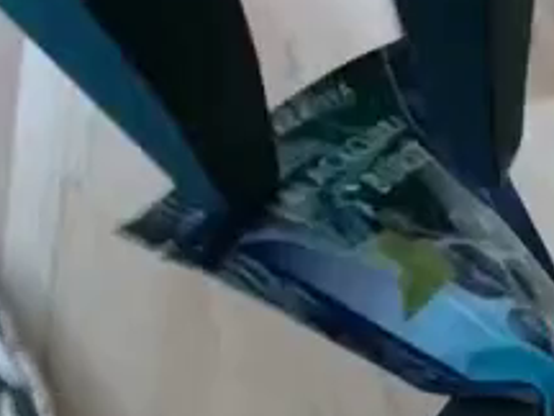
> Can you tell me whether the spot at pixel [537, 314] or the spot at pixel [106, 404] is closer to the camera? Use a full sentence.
In this photo, of the spot at pixel [537, 314] and the spot at pixel [106, 404], the one closer to the camera is the spot at pixel [537, 314].
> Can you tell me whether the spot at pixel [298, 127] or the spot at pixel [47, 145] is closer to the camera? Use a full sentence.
In this photo, of the spot at pixel [298, 127] and the spot at pixel [47, 145], the one closer to the camera is the spot at pixel [298, 127].
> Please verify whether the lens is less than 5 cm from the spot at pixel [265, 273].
no
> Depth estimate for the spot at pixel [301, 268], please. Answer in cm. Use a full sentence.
From where the picture was taken, the spot at pixel [301, 268] is about 9.8 cm away.
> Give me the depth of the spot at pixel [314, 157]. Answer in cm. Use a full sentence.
The range from the camera to the spot at pixel [314, 157] is 11.0 cm.
